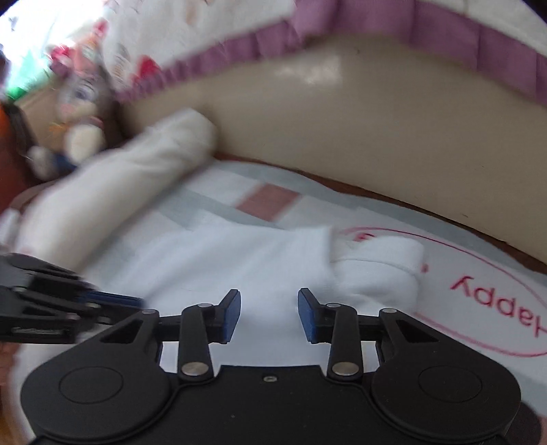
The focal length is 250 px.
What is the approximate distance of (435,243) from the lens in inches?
8.96

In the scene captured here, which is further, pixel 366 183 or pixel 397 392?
pixel 366 183

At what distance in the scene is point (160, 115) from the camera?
0.514 meters

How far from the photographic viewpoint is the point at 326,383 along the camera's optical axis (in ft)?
0.172

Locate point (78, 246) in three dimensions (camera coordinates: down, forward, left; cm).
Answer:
(1.3, 28.7, 27.0)

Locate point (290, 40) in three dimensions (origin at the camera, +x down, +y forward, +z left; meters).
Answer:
(-0.216, 0.220, -0.024)

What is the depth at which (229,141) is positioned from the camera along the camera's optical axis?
425 millimetres

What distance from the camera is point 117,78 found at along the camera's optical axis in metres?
0.527

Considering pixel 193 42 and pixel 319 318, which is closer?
pixel 319 318

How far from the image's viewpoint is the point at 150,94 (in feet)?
1.569

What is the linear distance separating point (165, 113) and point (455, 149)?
553 millimetres

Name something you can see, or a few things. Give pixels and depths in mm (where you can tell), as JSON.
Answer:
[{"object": "plush toy", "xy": [81, 113], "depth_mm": 558}, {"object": "pink-trimmed quilt", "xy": [444, 30]}]

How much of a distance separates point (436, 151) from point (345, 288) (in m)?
0.178

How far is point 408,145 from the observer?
8.97 inches

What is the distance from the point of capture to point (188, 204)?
373 mm

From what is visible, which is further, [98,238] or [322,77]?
[98,238]

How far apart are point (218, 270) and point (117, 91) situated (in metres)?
0.713

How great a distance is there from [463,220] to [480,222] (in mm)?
22
